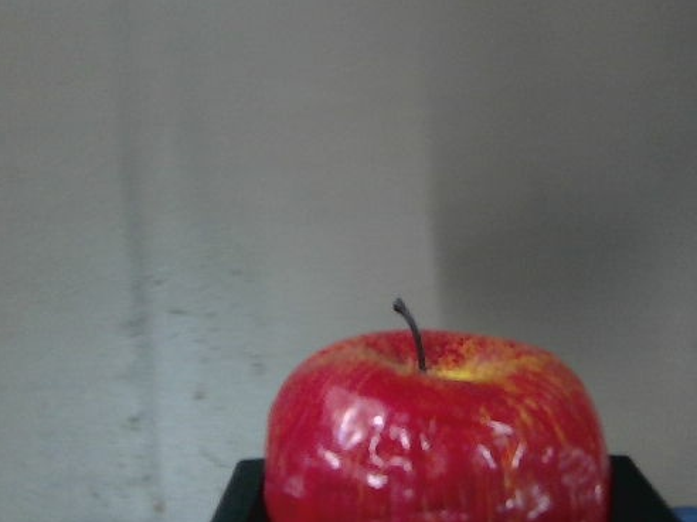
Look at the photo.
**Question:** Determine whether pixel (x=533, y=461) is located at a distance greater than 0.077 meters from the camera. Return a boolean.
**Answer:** True

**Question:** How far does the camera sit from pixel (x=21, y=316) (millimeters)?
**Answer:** ~271 millimeters.

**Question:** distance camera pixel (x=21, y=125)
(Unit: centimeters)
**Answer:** ~26.3 centimeters.

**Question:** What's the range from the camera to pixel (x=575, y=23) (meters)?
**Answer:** ~0.238 meters.

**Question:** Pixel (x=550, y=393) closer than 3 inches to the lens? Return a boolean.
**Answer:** False

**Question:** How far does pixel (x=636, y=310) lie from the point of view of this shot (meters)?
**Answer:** ~0.246 meters.

